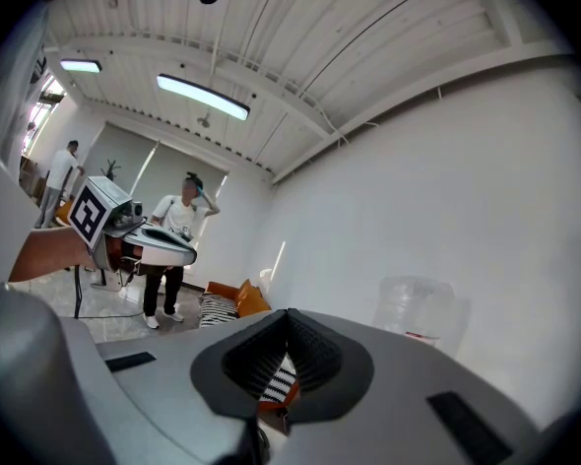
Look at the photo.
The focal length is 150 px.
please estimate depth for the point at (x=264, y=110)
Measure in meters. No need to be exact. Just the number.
1.59
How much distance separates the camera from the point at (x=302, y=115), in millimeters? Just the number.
1339
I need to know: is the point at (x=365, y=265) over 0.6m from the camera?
Yes
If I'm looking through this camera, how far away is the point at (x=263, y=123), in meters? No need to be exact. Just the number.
1.82
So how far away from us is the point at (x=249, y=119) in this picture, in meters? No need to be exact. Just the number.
1.80
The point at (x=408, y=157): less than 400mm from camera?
No
